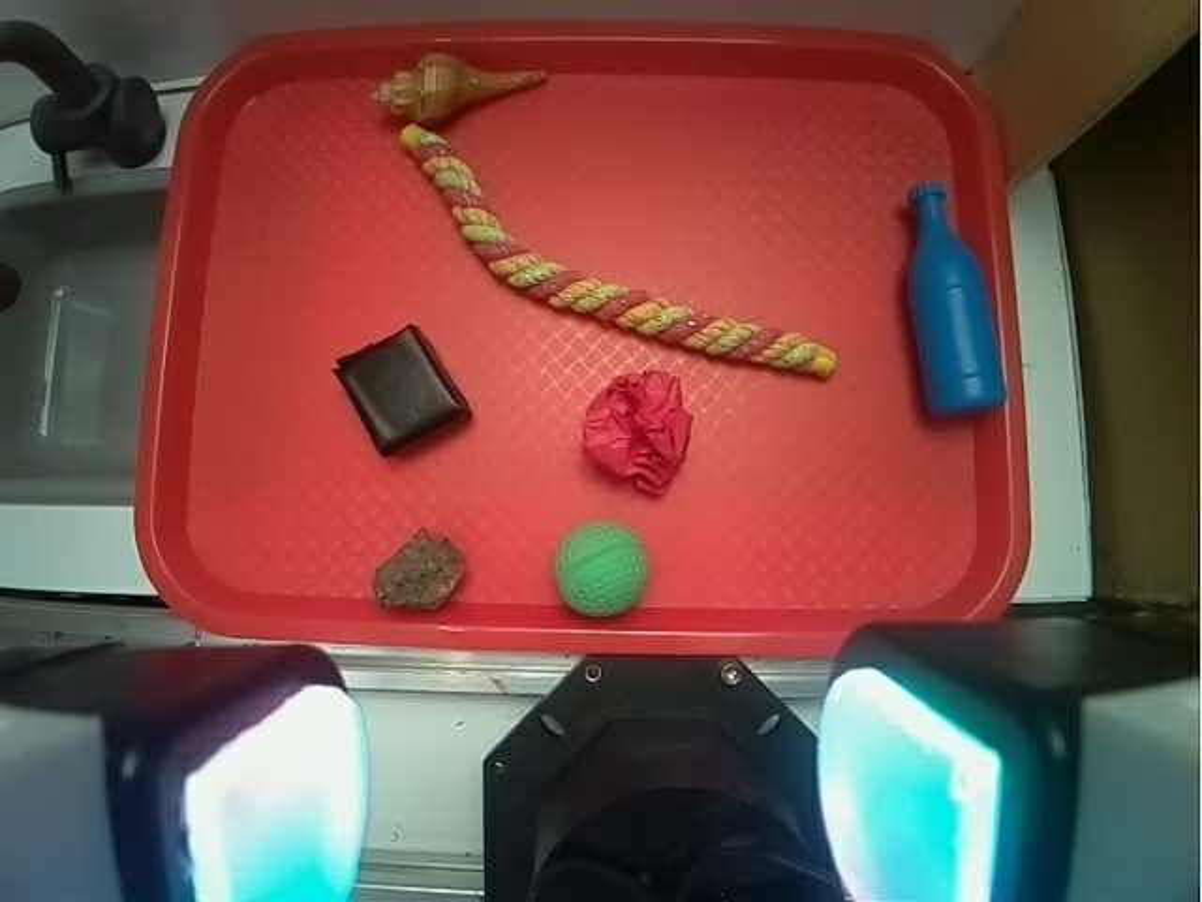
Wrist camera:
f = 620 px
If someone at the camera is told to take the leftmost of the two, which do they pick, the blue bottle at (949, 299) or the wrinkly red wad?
the wrinkly red wad
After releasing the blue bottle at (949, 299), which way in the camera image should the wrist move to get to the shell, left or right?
left
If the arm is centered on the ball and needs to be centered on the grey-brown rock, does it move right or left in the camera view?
left
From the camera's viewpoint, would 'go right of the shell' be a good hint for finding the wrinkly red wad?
yes
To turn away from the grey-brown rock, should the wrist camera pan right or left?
right
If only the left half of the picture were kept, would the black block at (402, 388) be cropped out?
no
